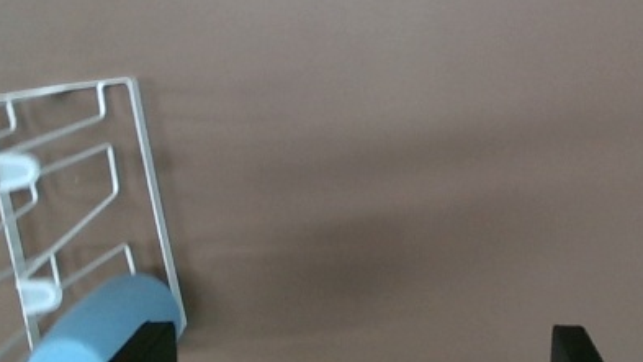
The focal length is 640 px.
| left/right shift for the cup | Left: 189 mm. |
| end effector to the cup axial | 229 mm. |
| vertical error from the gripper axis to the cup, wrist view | Down: 121 mm. |
